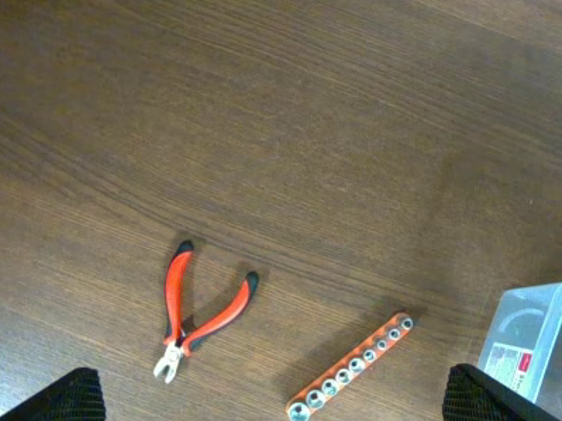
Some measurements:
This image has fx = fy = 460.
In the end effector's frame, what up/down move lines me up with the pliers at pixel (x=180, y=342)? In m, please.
Down 0.167 m
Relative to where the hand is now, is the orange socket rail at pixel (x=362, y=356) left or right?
Right
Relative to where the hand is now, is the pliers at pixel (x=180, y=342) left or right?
Left
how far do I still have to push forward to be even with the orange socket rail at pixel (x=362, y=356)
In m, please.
0.210 m
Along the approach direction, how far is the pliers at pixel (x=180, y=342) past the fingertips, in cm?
21.3 cm
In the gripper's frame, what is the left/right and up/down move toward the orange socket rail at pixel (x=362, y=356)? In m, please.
Right 0.068 m / down 0.178 m
